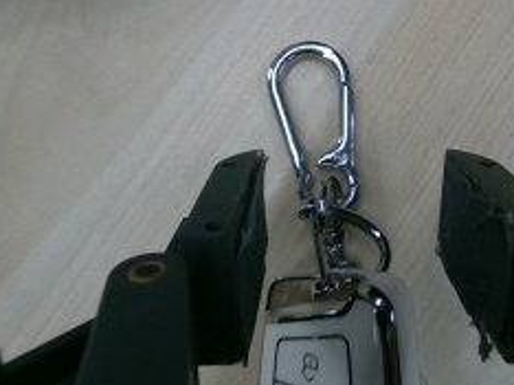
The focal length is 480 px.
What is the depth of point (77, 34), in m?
0.133
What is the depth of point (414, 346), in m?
0.103
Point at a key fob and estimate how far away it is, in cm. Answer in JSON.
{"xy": [341, 370], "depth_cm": 10.0}
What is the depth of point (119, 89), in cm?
13.3
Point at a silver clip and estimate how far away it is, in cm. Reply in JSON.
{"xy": [337, 159], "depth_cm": 12.6}
